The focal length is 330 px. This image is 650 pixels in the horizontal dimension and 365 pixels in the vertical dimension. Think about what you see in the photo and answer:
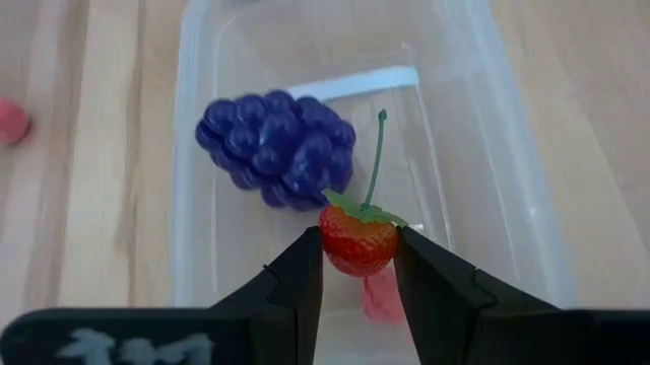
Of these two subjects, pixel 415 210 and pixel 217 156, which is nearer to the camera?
pixel 217 156

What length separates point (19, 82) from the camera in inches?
9.23

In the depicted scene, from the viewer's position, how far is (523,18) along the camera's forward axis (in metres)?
0.17

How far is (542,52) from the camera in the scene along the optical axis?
0.522 ft

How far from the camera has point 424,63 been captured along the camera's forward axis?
0.17m

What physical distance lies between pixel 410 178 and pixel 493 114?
50mm

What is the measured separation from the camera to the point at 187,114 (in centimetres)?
19.4

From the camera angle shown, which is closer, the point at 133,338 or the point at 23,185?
the point at 133,338

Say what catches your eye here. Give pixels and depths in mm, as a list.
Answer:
- red strawberry (358, 241): 93 mm

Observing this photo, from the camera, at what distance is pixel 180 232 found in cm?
17.3

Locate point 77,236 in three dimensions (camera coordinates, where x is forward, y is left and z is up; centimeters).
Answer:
(18.6, 14.1, -3.0)

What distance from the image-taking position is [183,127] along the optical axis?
192mm

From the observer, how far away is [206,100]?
0.638 ft

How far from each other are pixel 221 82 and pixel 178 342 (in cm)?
18.4

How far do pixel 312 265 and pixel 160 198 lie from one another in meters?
0.14

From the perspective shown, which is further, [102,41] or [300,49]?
[102,41]

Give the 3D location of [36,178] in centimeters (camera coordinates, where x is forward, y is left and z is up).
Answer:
(20.5, 18.2, 0.3)

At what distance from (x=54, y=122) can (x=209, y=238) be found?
0.15 meters
